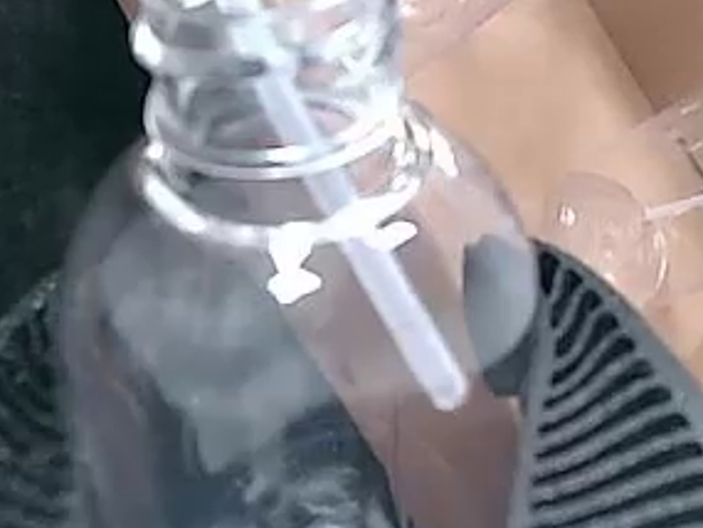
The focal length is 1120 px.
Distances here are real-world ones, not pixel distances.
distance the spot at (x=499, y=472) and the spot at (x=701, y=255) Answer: roughly 168 millimetres
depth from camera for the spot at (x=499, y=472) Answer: roughly 112 millimetres
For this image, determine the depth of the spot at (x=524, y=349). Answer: roughly 114 millimetres
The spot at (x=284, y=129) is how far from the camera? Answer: roughly 93 millimetres
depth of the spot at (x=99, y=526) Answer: roughly 107 millimetres
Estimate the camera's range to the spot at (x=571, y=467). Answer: roughly 101 millimetres
